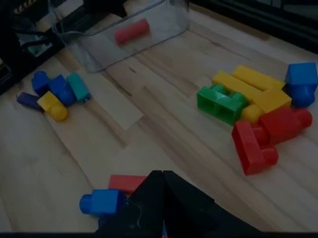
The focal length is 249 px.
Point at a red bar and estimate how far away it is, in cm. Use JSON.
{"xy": [131, 32], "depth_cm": 50.0}
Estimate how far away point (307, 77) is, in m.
0.33
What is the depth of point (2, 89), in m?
0.56
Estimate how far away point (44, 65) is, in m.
0.57
